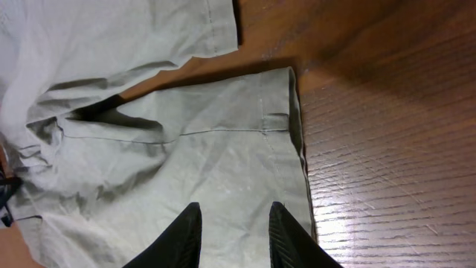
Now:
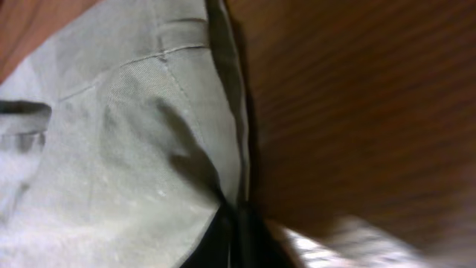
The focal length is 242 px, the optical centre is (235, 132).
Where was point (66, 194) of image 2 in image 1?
[208, 196]
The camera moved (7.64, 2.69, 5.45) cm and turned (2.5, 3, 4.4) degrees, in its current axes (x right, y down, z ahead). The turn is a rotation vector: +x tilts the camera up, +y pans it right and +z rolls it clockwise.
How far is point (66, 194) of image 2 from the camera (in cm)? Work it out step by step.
In image 1: (208, 196)
Lens distortion: small
Without the rotation = (208, 196) rotated by (-2.5, -3, -4.4) degrees = (200, 210)
Disparity in x = 200 - 66 = 134 px
Pixels from centre = 200 - 235 = -35 px
Depth = (focal length * move right - pixels from centre * move ahead) / disparity = (242 * 7.64 - (-35) * 5.45) / 134 = (1848.88 - (-190.75)) / 134 = 2039.63 / 134 = 15.2 cm
